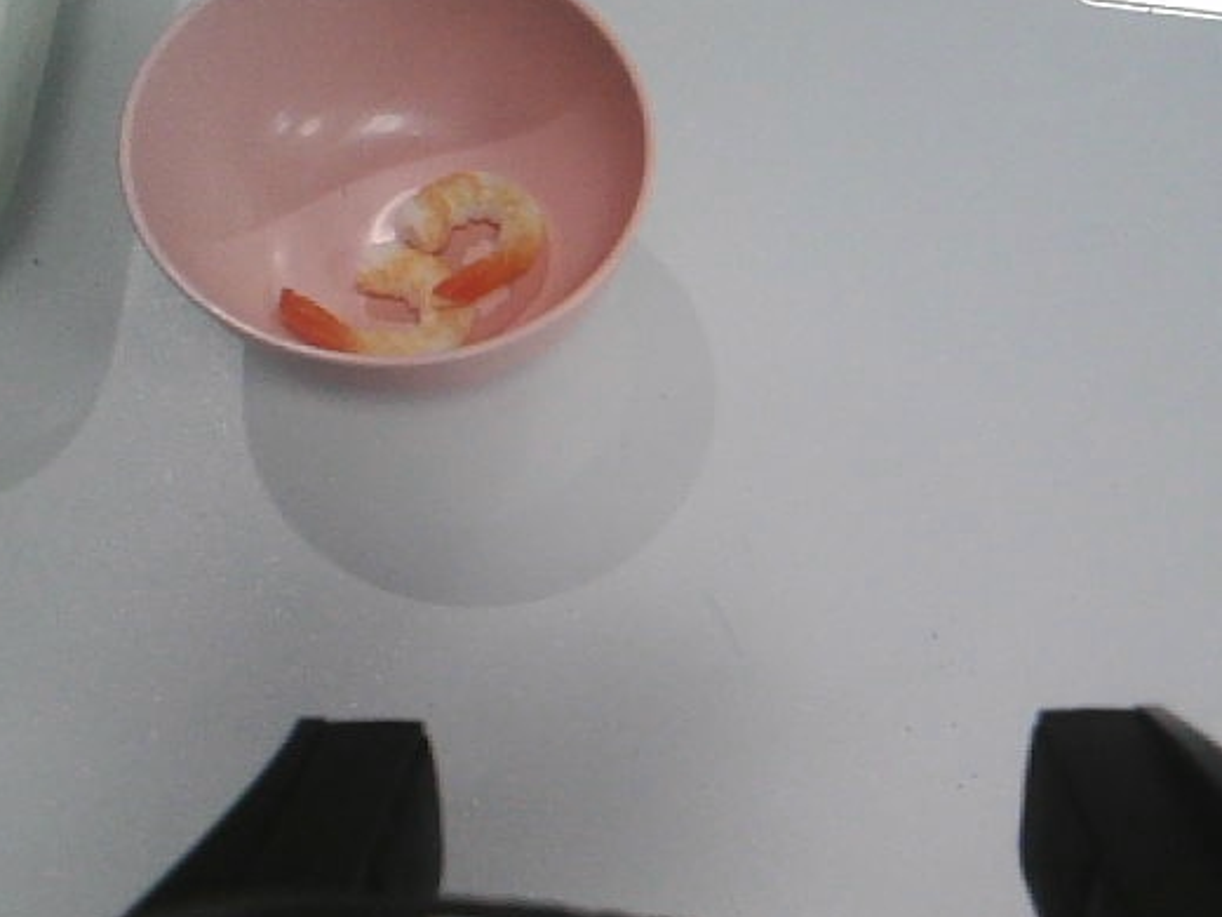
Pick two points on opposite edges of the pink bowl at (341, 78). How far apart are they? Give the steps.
True span ≈ 13.2 cm
Edges: (120, 153), (649, 163)
Span in the image = √((649 − 120)² + (163 − 153)²) = 529 px
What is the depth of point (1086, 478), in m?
0.355
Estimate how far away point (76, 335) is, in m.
0.336
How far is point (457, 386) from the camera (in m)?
0.342
